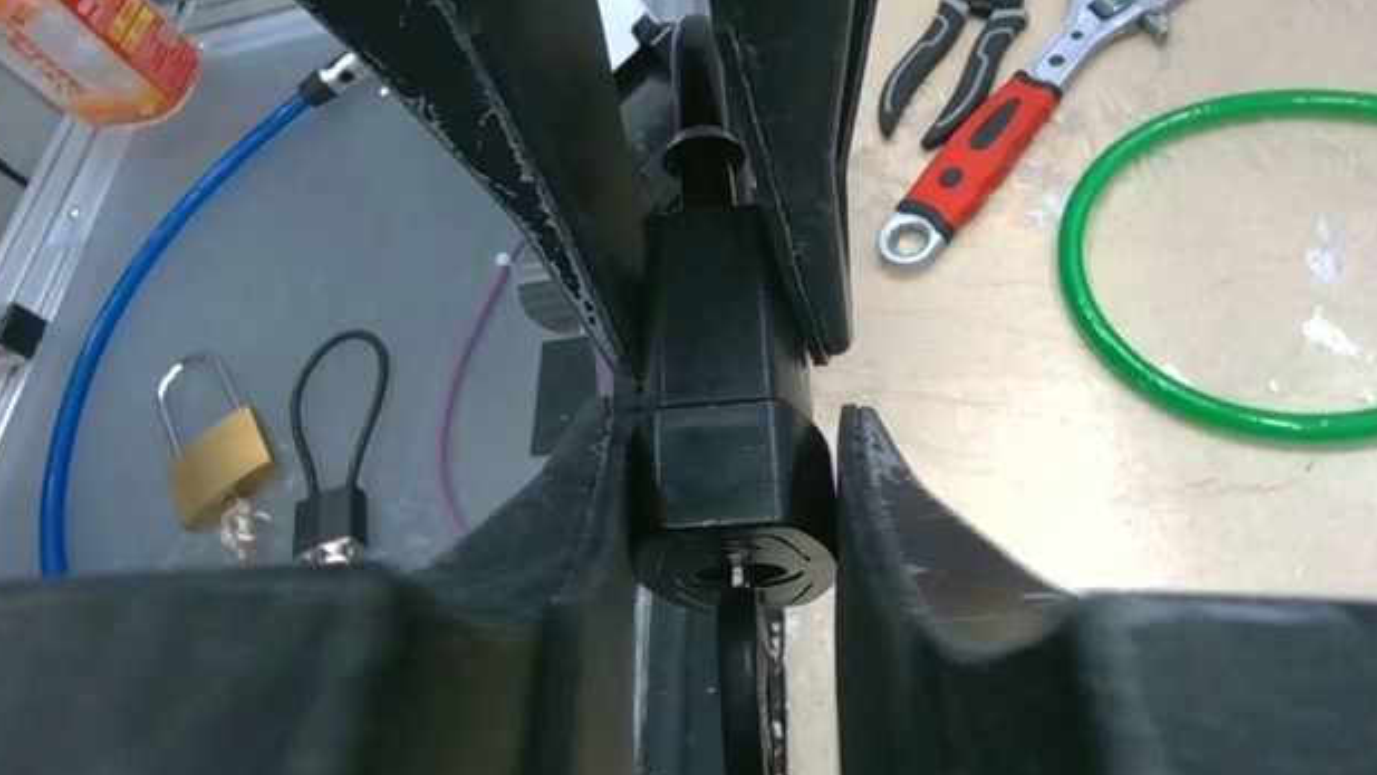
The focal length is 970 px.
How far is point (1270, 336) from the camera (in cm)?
42.7
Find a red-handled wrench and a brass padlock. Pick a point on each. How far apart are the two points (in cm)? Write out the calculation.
Red-handled wrench: pixel (1123, 3), depth ≈ 53.5 cm
Brass padlock: pixel (222, 465), depth ≈ 52.1 cm
Gap across the image ≈ 55.4 cm
Depth gap = 53.5 − 52.1 = 1.4 cm
Distance = √(gap across the image² + depth gap²) = √(55.4² + 1.4²) = 55.4 cm
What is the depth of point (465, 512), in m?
0.484
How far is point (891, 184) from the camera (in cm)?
52.8
